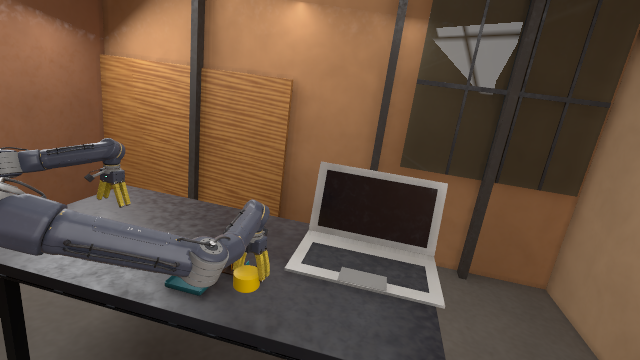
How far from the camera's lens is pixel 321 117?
127.06 inches

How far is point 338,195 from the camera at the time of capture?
1.91 m

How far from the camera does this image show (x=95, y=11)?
3.38 meters

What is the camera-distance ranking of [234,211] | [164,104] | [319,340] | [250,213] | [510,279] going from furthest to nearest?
[164,104] > [510,279] > [234,211] > [319,340] > [250,213]

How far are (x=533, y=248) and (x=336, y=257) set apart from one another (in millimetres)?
2377

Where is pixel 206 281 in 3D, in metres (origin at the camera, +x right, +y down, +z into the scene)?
(-0.278, 0.248, 0.816)

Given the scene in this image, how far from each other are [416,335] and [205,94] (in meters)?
2.98

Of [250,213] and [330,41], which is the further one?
[330,41]

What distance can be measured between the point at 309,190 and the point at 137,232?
2706mm

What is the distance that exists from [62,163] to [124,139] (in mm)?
2680

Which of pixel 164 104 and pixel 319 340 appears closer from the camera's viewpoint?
pixel 319 340

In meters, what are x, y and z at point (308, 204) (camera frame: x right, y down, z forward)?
(-0.120, 0.256, 3.482)

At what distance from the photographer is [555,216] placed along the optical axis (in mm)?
2989

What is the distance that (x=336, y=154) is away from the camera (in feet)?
10.78

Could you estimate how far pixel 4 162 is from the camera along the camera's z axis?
1.20m

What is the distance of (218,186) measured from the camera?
141.29 inches

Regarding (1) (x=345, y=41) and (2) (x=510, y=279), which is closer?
(1) (x=345, y=41)

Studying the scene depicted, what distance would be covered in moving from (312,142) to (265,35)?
1.10m

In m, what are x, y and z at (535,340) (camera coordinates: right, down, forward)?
(1.581, 1.177, 2.446)

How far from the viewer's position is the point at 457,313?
2.64 m

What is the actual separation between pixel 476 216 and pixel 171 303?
8.628 feet

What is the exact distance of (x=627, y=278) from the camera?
87.07 inches

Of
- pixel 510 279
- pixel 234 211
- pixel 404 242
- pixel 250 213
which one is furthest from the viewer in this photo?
pixel 510 279
